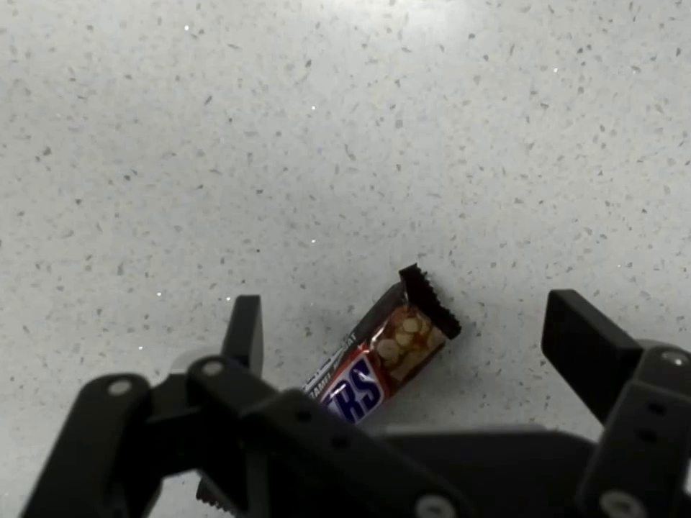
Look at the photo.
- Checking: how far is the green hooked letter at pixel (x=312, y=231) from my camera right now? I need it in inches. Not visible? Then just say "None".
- None
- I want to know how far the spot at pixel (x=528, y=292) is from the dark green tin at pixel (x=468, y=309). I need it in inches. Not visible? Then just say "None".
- None
